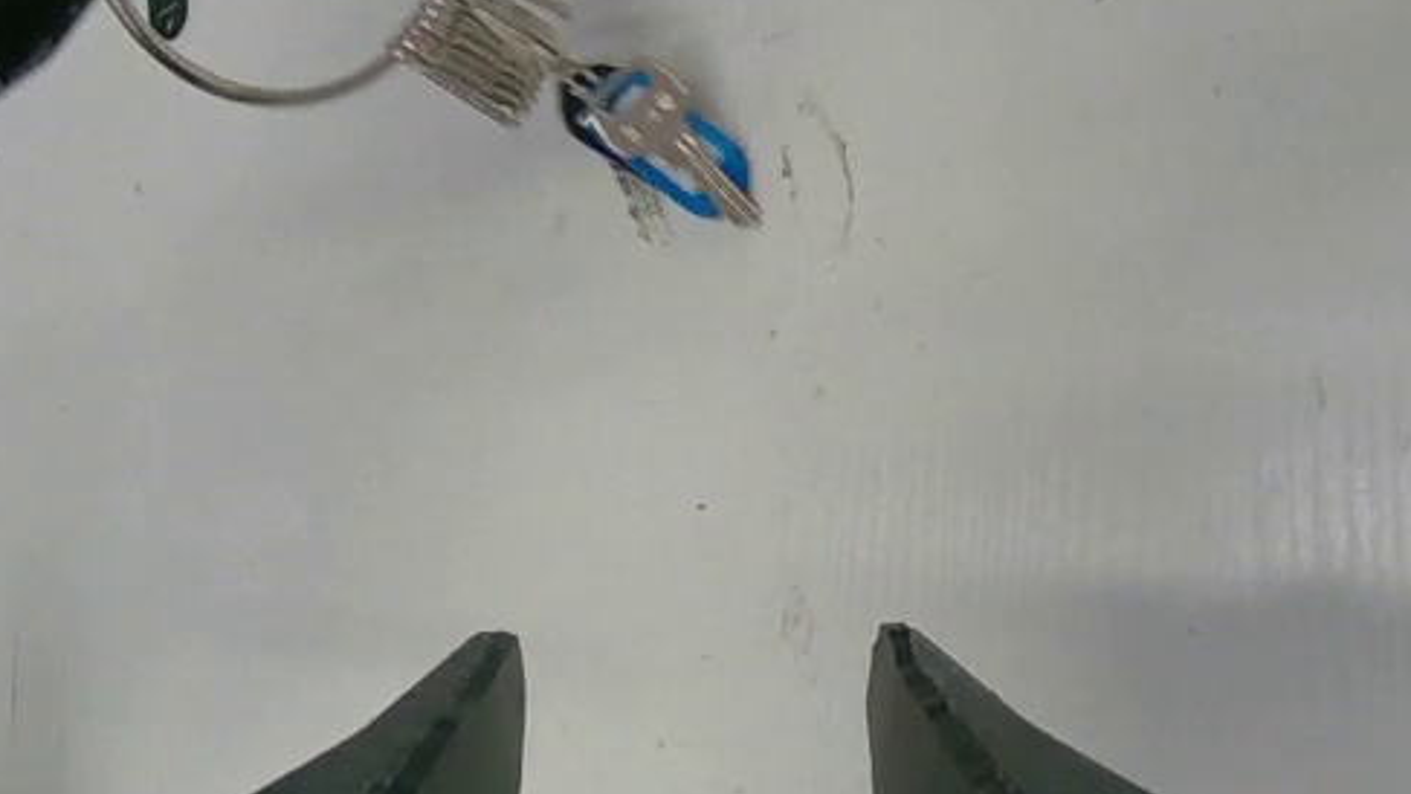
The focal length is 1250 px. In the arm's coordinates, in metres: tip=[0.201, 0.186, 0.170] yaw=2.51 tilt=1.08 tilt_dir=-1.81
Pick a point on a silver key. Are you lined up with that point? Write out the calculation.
Silver key: at (644, 128)
Going straight down, the gripper lands at: (1111, 624)
Offset right in the picture ~ -0.105 m
Offset up in the picture ~ 0.125 m
Picture right, in the arm's axes = (cos(yaw), sin(yaw)) = (cos(2.51), sin(2.51)) = (-0.807, 0.590)
Picture up, in the arm's axes = (-sin(yaw), cos(yaw)) = (-0.590, -0.807)
Move = offset right * picture right + offset up * picture up = -0.105 * (-0.807, 0.590) + 0.125 * (-0.590, -0.807) = (0.011, -0.163) m
New position = tip + move = (0.201, 0.186) + (0.011, -0.163) = (0.212, 0.023) m
Distance to move = sqrt(0.011**2 + (-0.163)**2) = 0.163 m
Lined up (within 0.02 m)? 0.163 >= 0.02, so no
